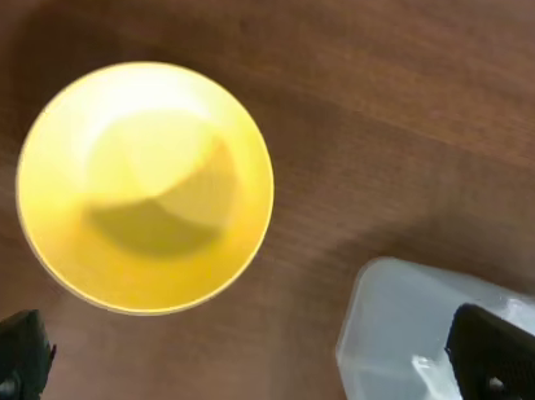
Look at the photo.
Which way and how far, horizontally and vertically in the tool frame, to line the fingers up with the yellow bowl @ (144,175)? left 6.3 centimetres and down 3.2 centimetres
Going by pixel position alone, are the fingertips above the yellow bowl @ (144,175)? no
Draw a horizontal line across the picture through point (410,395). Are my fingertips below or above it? above
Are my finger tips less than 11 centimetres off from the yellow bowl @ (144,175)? no
